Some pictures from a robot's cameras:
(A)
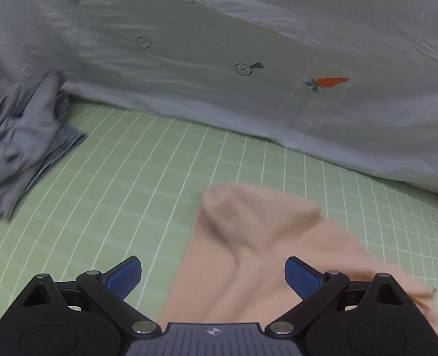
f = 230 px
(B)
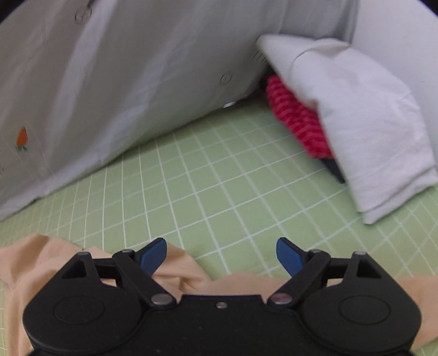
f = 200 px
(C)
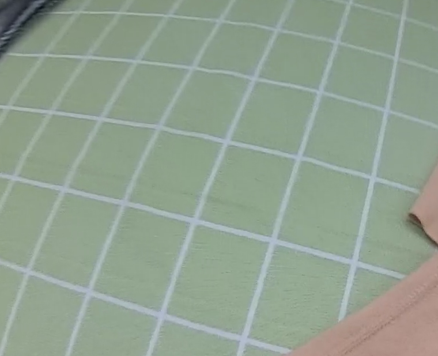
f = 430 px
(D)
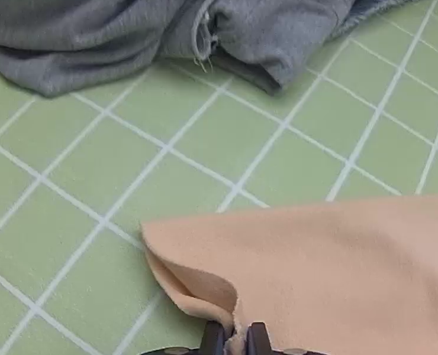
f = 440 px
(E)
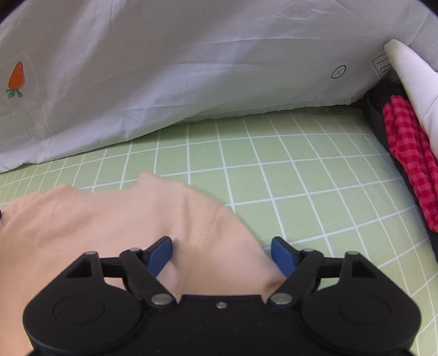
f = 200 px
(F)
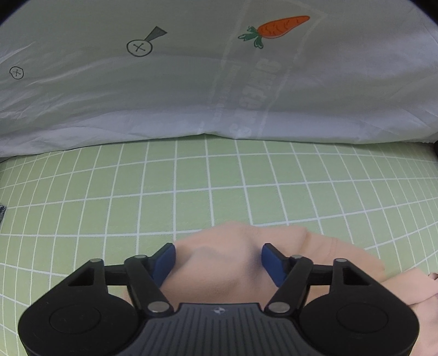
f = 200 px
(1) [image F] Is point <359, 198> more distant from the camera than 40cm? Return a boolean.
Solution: false
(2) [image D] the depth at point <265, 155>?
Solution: Roughly 20.8cm.
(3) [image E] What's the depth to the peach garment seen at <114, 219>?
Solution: Roughly 15.4cm from the viewpoint.
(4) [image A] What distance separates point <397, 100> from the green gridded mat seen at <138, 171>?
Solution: Close to 45.0cm.
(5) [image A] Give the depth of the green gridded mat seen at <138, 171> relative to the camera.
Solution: 34.5cm, roughly.
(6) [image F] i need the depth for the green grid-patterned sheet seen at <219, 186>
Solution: Estimated at 22.0cm.
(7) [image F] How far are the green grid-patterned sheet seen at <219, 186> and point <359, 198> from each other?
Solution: 17.9cm
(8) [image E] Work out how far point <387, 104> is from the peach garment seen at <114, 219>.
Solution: Looks like 33.6cm.
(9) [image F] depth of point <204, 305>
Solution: Maybe 6.2cm.
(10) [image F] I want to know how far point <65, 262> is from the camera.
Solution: It's about 17.2cm away.
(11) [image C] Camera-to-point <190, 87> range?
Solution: About 24.4cm from the camera.
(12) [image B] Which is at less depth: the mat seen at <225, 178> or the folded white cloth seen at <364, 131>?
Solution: The folded white cloth, I think.
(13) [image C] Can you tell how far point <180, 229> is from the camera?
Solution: 20.0cm, roughly.
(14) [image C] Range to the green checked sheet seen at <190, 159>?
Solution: That's 21.9cm.
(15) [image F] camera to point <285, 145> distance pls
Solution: It's 25.4cm away.
